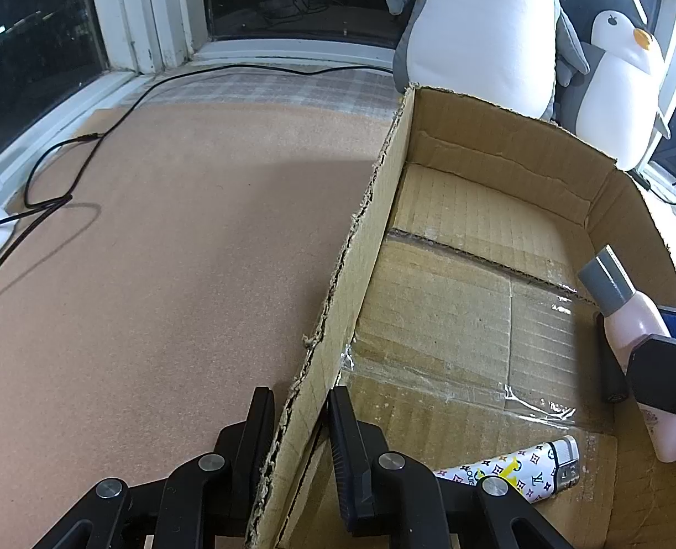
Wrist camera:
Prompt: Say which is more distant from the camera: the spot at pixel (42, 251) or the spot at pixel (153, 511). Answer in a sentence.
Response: The farther one is the spot at pixel (42, 251).

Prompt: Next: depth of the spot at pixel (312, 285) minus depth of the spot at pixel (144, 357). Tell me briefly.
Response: 0.032 m more distance.

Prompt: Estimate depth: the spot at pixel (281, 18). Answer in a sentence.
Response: It's about 0.379 m away.

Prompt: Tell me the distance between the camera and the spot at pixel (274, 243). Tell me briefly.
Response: 0.182 m.

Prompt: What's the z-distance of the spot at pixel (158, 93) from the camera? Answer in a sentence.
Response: Its depth is about 0.329 m.

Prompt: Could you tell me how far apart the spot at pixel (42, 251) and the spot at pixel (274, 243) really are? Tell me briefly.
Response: Around 0.169 m, point to point.

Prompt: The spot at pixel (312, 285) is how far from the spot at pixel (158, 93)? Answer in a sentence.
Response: It comes to 0.345 m.

